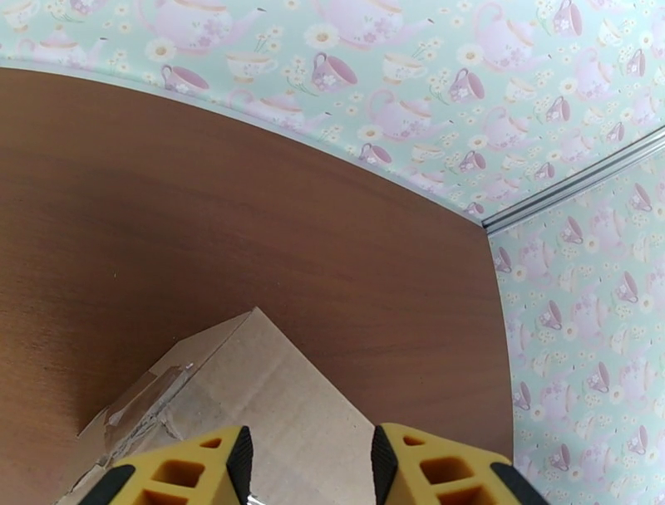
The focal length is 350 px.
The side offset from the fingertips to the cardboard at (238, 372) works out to 0.033 metres left.
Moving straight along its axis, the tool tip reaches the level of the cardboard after 0.043 metres.
